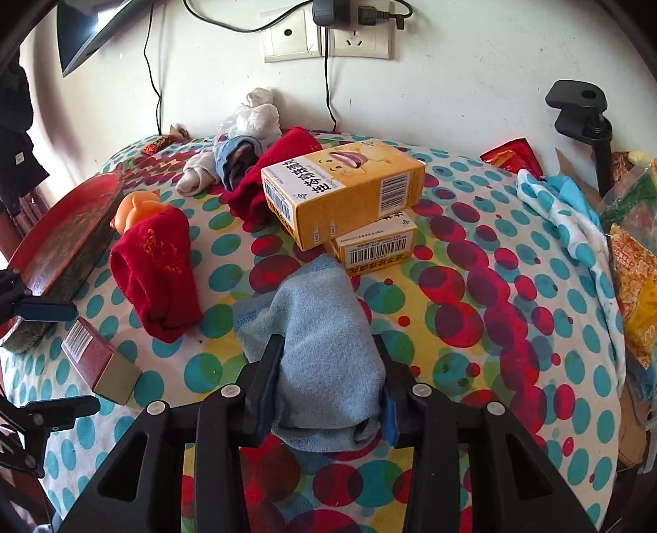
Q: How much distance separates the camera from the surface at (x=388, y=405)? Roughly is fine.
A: 3 in
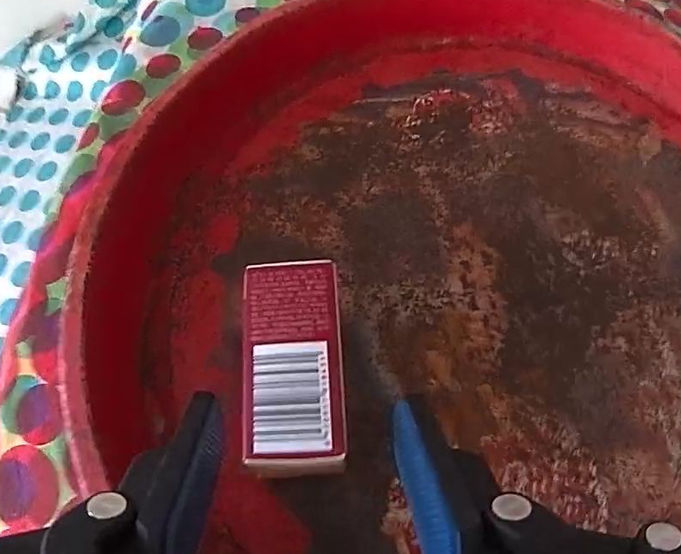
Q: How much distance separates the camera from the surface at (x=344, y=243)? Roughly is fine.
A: 8 in
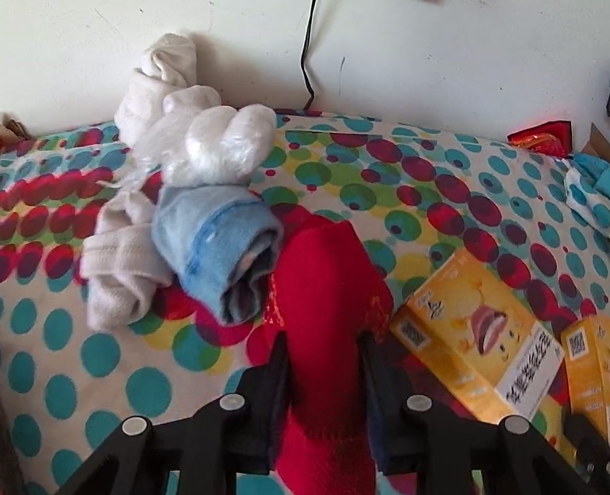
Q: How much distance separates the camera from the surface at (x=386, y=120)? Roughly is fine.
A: 11 in
